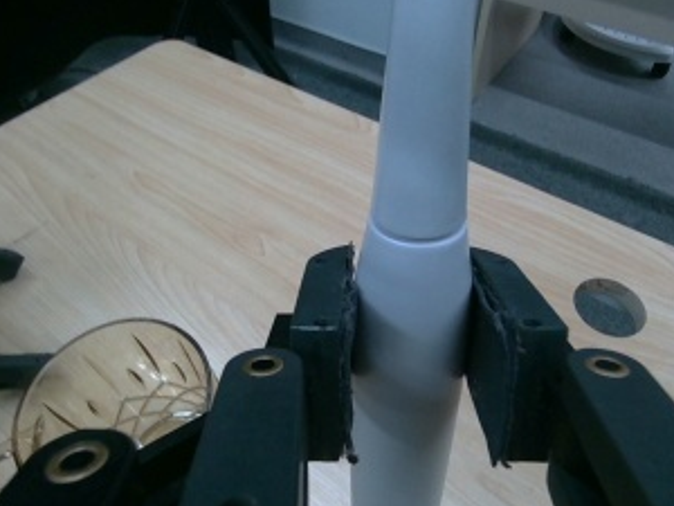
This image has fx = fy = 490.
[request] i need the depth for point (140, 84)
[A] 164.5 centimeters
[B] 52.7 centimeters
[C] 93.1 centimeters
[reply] B
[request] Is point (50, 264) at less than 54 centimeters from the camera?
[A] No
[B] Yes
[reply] B
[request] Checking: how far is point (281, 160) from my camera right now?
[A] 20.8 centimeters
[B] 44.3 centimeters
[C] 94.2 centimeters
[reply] B
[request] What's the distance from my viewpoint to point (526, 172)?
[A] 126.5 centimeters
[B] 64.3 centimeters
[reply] A
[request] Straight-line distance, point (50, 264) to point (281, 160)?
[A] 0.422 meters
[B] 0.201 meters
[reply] B
